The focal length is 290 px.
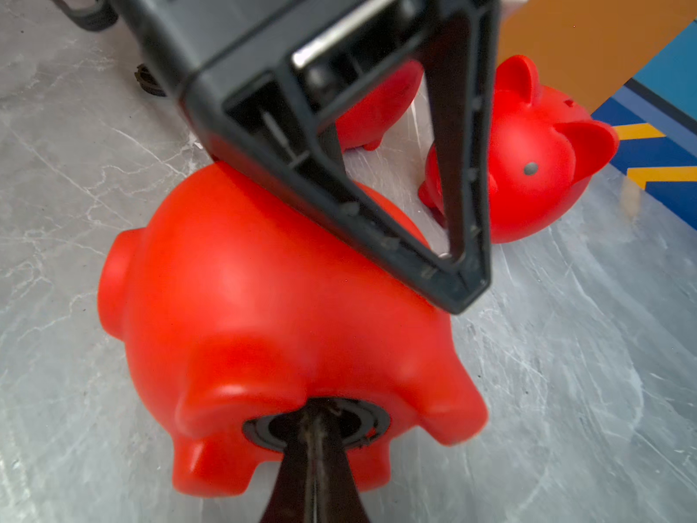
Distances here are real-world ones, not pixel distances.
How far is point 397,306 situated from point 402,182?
0.208m

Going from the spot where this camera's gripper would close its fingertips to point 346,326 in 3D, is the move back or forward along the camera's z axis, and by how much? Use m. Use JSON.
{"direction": "back", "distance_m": 0.019}

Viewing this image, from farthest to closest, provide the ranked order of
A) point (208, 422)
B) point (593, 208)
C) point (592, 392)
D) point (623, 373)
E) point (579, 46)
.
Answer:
point (579, 46) → point (593, 208) → point (623, 373) → point (592, 392) → point (208, 422)

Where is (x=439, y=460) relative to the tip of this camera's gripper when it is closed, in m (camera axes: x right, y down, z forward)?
(0.058, 0.049, 0.068)

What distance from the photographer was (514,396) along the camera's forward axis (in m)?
0.202

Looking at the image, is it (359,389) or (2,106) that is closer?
(359,389)

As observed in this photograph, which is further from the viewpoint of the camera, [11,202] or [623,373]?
[623,373]

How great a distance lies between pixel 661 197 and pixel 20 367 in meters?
0.690

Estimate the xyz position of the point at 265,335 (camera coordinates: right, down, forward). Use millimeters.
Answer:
(-21, 17, 70)

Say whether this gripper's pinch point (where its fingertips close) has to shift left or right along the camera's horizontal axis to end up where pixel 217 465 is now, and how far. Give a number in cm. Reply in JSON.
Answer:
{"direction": "left", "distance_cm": 3.2}

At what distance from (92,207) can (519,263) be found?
322 millimetres

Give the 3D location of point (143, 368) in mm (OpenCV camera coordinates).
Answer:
(-56, 27, 75)

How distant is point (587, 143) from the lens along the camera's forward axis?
0.177 m

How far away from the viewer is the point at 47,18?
0.702 feet

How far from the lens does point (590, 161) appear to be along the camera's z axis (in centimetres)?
18.0

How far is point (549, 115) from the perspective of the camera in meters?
0.186

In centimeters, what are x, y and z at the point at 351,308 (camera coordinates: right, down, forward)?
(0.0, 1.1, 7.7)

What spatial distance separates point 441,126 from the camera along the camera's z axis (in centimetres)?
7.3

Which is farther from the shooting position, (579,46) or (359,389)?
(579,46)

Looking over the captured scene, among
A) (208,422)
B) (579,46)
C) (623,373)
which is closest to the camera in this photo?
(208,422)

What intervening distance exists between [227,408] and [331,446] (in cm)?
2.9

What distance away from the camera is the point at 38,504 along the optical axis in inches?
3.84

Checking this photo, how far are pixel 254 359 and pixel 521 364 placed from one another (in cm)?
20.9

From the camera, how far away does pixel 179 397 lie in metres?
0.073

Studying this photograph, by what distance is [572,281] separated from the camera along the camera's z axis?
0.943 ft

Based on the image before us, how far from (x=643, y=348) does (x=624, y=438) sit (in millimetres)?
94

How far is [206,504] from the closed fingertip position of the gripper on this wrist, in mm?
70
